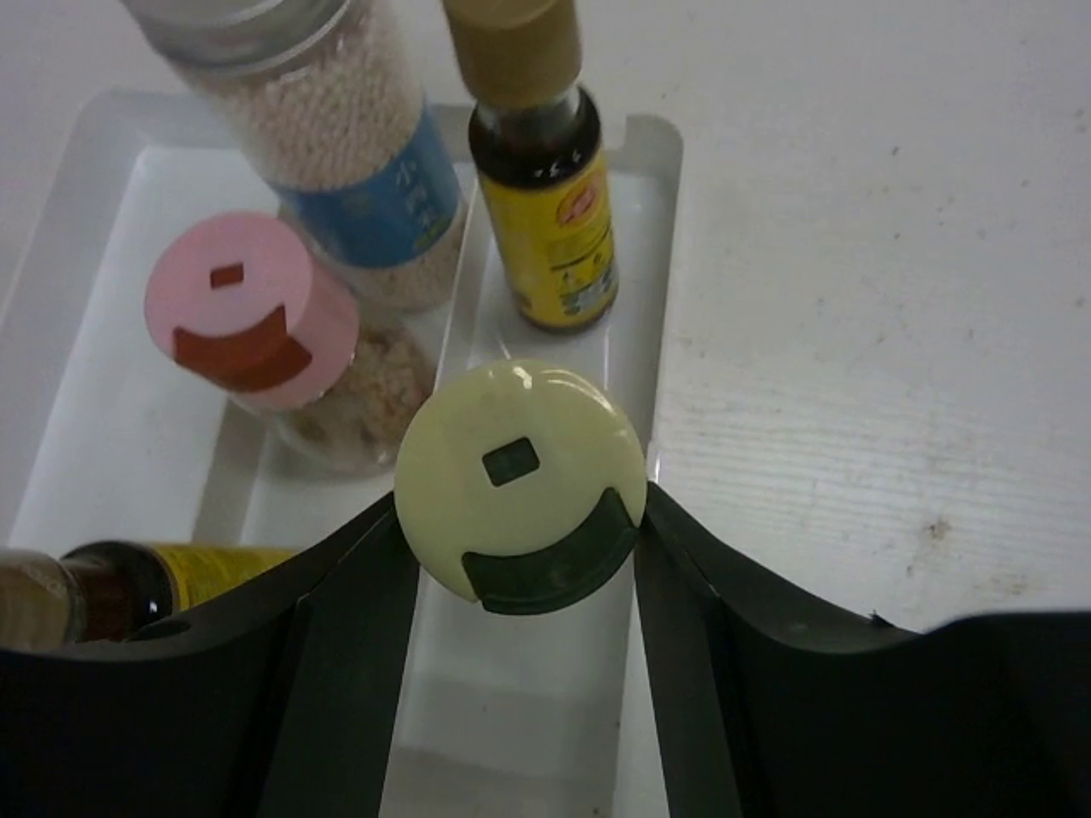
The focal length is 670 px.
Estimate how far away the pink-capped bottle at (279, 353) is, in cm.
18.9
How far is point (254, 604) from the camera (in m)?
0.083
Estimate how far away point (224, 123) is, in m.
0.179
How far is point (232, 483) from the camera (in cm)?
27.4
